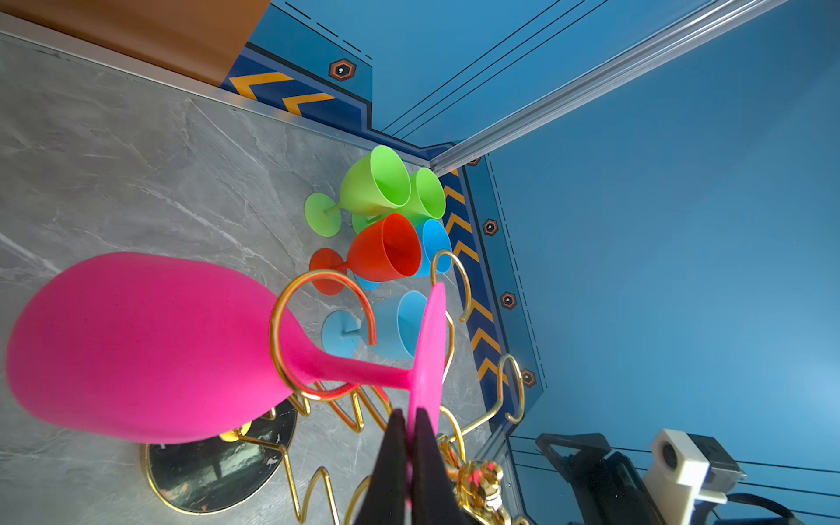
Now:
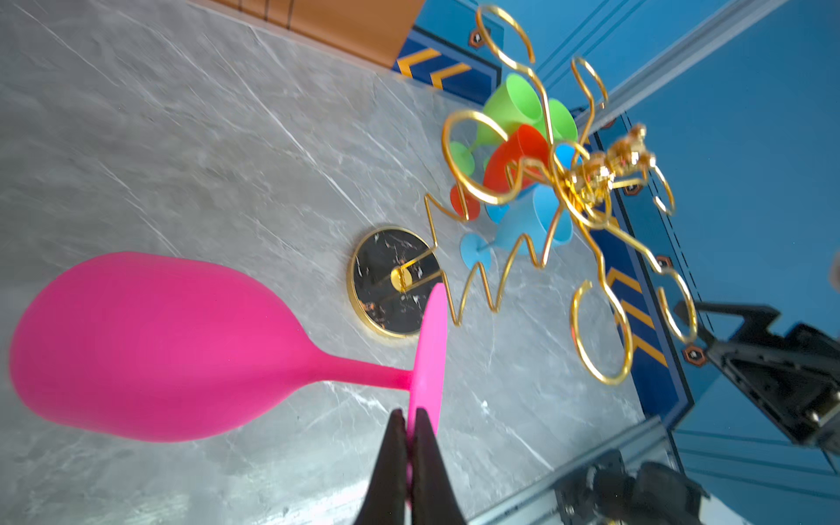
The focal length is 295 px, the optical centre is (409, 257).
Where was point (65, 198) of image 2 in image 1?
out of view
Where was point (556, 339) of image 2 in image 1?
hidden
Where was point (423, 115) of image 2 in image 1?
[271, 160]
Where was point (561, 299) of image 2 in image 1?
hidden
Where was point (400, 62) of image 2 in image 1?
[235, 80]
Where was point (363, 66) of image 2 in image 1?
[167, 88]
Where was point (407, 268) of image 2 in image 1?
hidden
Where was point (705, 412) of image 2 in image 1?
[530, 422]
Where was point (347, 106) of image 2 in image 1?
[135, 161]
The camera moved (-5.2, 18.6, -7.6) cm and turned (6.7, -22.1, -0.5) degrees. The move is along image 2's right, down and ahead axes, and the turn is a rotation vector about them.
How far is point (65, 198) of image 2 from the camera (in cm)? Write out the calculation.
Same point in image 1: out of view, so can't triangulate
Depth ≈ 29.5 cm
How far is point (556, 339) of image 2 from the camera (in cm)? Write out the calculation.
Same point in image 1: hidden, so can't triangulate
Depth ≈ 59.8 cm
